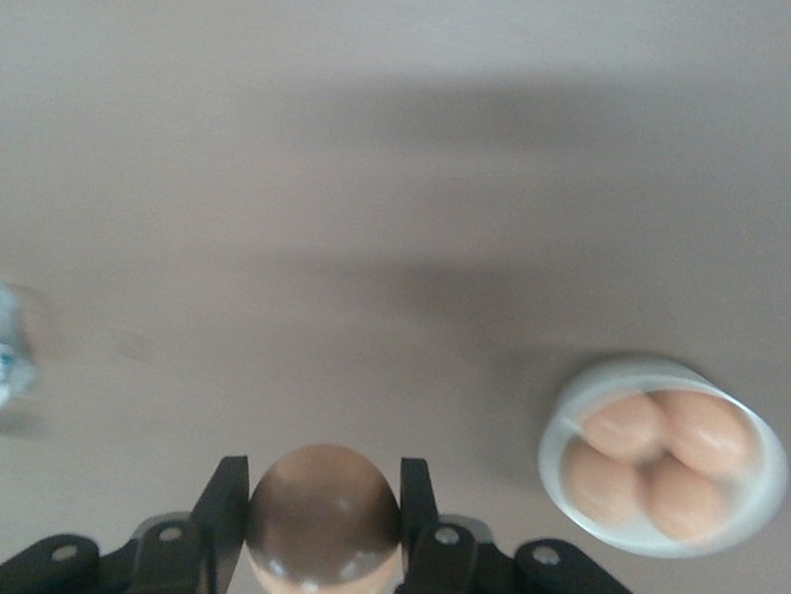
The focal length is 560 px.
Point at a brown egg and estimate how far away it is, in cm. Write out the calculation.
Position in the image: (624, 428)
Edge pixels: (591, 446), (663, 417)
Size in the image = √((663 − 591)² + (446 − 417)²) = 78 px
Physical size ≈ 4.2 cm
Distance = focal length × physical size / size in the image = 560 × 4.2 / 78 = 30.2 cm
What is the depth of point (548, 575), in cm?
10.2
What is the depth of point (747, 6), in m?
0.26
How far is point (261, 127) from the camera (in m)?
0.33
